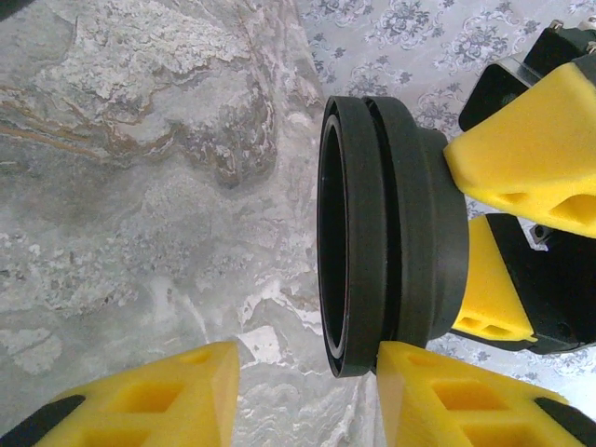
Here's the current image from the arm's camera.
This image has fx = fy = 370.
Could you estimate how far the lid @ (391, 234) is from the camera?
3.4 in
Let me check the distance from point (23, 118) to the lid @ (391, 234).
4.5 in
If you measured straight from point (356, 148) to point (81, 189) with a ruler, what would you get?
3.7 in
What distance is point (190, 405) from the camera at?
2.4 in
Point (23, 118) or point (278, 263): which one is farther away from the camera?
point (278, 263)
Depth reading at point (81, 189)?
4.8 in
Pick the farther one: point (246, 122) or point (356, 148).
point (246, 122)
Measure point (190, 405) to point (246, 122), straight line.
7.6 in
